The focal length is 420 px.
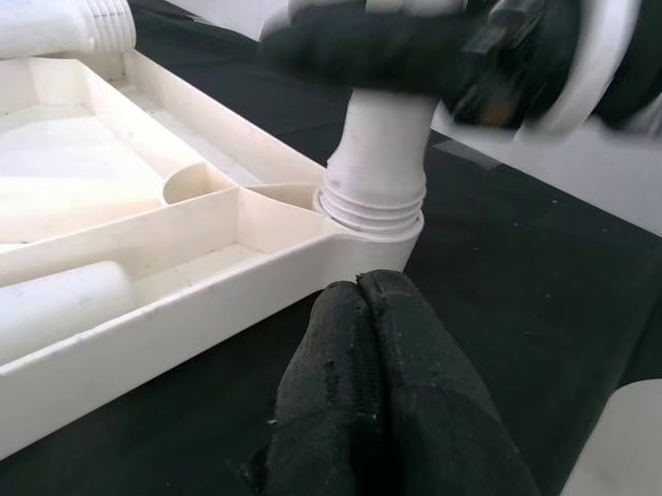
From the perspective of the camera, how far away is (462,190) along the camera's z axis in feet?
1.164

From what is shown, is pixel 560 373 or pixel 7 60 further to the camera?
pixel 7 60

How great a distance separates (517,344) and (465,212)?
0.424 feet

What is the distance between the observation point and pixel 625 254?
12.64 inches

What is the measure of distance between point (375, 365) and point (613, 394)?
0.677 feet

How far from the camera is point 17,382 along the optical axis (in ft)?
0.381

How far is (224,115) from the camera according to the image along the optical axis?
0.294 metres

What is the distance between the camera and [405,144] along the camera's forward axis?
182 mm

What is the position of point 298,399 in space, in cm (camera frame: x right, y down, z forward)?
(-0.6, 2.3, 6.4)

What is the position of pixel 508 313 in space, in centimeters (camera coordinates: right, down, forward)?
(10.0, 3.7, 24.1)

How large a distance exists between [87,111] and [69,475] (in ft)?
0.879

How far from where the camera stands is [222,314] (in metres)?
0.171

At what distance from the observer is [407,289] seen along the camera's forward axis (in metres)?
0.082

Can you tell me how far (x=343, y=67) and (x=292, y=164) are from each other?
125 millimetres

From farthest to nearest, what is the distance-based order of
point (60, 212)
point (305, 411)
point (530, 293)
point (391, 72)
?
point (530, 293) > point (60, 212) > point (391, 72) > point (305, 411)

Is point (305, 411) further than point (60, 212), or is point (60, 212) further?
point (60, 212)

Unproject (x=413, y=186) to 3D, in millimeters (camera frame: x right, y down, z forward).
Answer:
(37, -30, 200)

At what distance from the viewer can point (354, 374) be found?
0.064 metres

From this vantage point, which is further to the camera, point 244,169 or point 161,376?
point 244,169

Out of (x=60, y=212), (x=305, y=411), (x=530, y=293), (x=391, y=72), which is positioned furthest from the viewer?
(x=530, y=293)

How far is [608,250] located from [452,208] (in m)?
0.124

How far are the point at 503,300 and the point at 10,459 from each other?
0.781 feet

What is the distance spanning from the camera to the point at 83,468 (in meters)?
0.138
